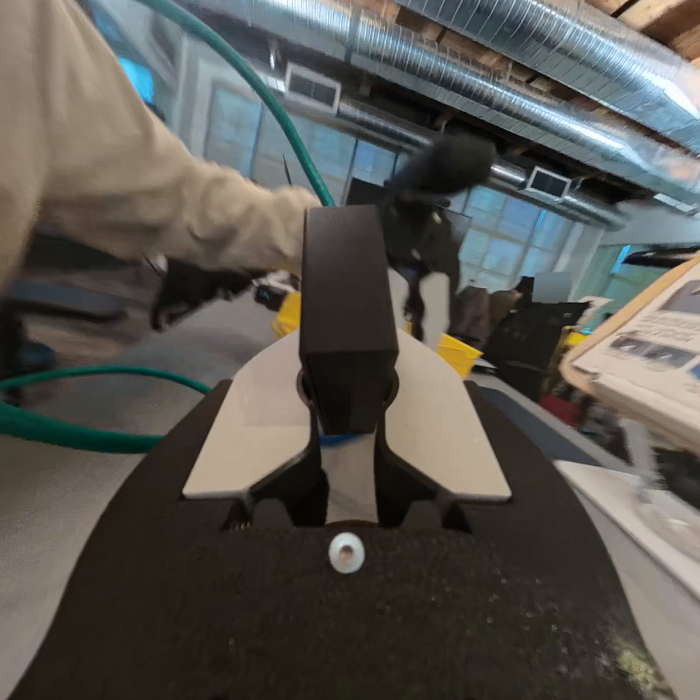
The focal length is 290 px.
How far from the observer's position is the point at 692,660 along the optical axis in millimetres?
193

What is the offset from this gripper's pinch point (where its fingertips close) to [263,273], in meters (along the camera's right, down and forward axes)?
(-0.450, -0.386, 1.386)

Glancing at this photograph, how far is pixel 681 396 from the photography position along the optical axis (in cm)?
28.4

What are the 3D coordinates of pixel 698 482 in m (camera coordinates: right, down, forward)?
(2.474, 0.941, 2.086)

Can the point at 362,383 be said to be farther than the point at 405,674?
Yes

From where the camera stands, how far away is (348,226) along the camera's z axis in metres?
0.087

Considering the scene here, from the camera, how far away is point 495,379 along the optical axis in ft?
2.527

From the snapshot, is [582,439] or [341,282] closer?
[341,282]

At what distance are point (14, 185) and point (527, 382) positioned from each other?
179.9 centimetres

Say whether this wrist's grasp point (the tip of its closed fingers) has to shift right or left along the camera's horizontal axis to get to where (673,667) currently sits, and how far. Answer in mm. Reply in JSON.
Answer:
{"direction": "right", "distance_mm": 206}

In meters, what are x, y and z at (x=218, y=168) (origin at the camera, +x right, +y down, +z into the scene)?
(-0.143, -0.197, 0.319)

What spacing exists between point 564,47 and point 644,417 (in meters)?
3.429

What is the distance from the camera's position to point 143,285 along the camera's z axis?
121.32 inches

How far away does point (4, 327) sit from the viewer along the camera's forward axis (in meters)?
0.394

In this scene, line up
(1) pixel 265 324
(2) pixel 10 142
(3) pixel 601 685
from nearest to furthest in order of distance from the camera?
(3) pixel 601 685 → (2) pixel 10 142 → (1) pixel 265 324

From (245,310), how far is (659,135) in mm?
5283

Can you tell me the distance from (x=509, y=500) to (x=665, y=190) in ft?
18.926

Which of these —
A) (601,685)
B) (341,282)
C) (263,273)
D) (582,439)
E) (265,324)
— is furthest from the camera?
(263,273)

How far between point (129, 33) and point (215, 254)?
178.61 inches

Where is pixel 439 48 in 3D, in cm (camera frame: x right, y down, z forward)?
(82.2, -277.9, 270.9)

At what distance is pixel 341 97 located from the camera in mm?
3906

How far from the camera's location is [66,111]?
0.234 metres

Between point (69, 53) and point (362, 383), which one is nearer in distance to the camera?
point (362, 383)

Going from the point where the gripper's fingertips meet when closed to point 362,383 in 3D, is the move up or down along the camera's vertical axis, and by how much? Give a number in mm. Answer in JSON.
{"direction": "down", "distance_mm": 19}

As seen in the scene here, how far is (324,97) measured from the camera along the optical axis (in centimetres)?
380.2

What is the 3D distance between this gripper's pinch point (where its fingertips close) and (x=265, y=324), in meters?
0.568

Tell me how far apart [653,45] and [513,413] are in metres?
3.688
